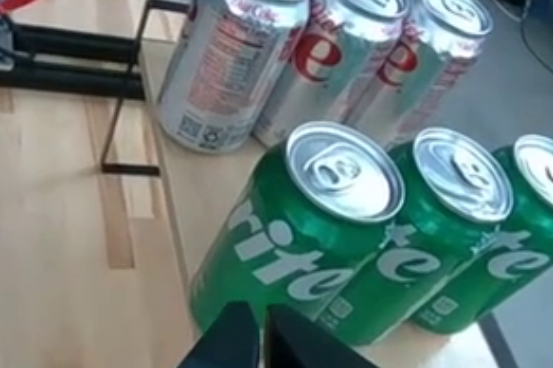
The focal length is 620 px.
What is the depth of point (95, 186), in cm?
55.2
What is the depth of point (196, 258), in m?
0.358
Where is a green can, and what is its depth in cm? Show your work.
Pixel: (321, 200)
Edges: (235, 205), (354, 272)
Apparent size = sqrt((354 - 235)**2 + (272 - 205)**2) = 137 px
True size ~ 5.8 cm
Distance from the camera = focal length * true size / apparent size = 620 * 5.8 / 137 = 26.2 cm
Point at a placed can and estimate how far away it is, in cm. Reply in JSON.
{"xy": [358, 0], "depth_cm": 34.7}
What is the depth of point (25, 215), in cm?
51.0
